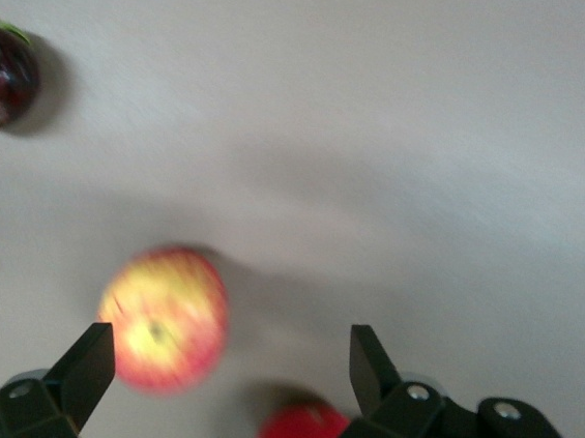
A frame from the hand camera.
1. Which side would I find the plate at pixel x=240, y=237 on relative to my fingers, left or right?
Not in frame
2. Find: distance between gripper tips and the apple at pixel x=166, y=319. In inches, please. Number only.
2
